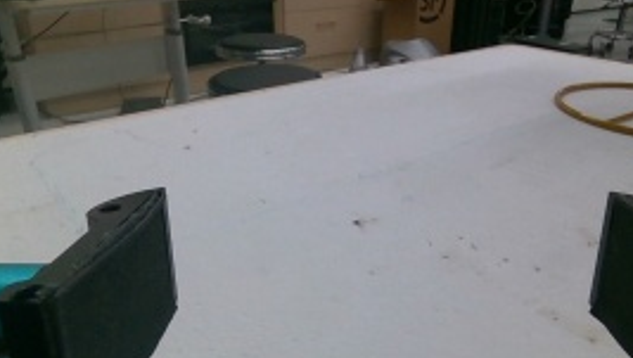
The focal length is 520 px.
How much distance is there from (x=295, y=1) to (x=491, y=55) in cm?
250.2

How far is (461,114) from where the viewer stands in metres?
0.427

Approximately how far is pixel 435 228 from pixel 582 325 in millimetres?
85

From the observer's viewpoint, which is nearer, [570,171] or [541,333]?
[541,333]

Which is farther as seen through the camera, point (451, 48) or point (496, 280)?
point (451, 48)

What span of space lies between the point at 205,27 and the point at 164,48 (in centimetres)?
75.9

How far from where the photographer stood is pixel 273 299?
21.2cm

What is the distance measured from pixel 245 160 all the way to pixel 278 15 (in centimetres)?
274.6

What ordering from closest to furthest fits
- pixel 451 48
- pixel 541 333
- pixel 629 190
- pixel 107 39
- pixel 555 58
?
pixel 541 333 < pixel 629 190 < pixel 555 58 < pixel 451 48 < pixel 107 39

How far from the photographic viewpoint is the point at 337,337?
7.51 inches

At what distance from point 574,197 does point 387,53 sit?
8.110ft

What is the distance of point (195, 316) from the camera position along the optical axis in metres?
0.203

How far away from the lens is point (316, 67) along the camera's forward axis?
3.185 meters

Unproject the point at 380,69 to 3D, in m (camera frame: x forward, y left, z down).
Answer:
(0.568, -0.071, -0.120)

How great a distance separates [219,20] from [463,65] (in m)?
2.397

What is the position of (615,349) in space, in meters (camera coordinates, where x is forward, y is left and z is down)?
(0.182, -0.109, 0.062)

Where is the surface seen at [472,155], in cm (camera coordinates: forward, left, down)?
(34.9, -10.7, -1.6)

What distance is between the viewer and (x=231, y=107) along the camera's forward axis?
17.62 inches

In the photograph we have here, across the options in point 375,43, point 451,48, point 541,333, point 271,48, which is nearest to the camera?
point 541,333

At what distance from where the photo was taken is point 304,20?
9.954 feet

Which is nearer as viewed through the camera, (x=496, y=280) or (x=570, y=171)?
(x=496, y=280)

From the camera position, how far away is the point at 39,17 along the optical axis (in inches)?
91.00

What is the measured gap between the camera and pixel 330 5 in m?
3.109
